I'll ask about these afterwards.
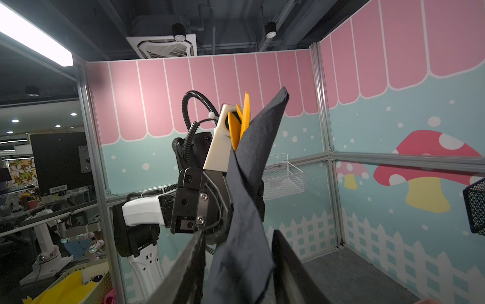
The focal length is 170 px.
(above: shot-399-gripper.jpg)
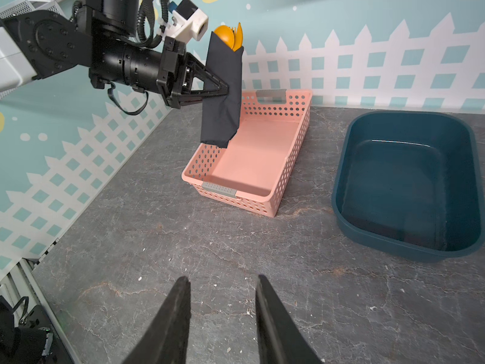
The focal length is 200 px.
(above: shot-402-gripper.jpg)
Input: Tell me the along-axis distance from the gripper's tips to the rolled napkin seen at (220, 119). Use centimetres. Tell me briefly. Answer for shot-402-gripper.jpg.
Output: About 27.0cm along the axis.
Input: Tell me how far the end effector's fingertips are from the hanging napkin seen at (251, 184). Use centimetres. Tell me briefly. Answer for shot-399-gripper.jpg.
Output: roughly 3.1cm
